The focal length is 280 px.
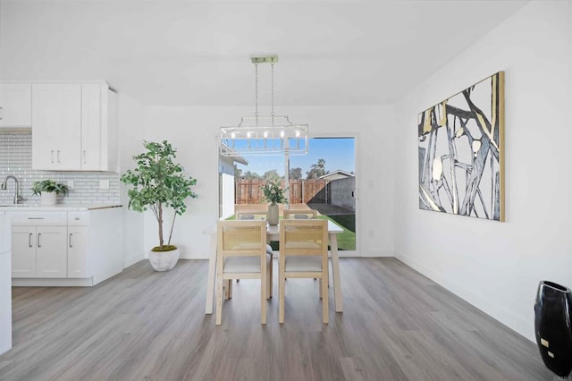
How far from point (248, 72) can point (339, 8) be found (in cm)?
142

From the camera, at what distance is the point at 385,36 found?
2.52m

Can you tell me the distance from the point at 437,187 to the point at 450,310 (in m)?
1.38

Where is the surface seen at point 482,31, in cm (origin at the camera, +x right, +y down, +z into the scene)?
(177, -143, 248)

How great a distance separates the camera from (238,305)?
2.78 meters

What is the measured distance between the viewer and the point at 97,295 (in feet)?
9.91

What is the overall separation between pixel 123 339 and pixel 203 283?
1.33 meters

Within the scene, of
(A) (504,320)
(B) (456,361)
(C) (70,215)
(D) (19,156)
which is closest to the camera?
(B) (456,361)

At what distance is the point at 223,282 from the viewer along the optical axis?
8.66ft

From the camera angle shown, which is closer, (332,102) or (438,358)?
(438,358)

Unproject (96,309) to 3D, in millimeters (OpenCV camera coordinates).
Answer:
(-1829, 1155, 2662)

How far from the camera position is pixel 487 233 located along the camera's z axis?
2.54m

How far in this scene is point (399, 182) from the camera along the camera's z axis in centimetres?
444

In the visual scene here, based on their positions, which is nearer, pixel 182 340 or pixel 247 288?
pixel 182 340

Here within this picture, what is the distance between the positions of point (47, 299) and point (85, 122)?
2164 mm

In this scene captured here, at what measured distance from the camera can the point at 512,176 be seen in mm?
2264

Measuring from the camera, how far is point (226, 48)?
8.96 feet

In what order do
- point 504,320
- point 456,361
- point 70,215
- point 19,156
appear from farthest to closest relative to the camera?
point 19,156
point 70,215
point 504,320
point 456,361

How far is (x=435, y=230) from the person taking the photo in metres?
3.38

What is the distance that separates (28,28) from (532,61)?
13.7 ft

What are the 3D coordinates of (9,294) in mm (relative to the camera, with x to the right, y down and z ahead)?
(-2019, 760, 2008)

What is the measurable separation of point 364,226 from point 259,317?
270cm

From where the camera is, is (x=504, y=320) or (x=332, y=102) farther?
(x=332, y=102)
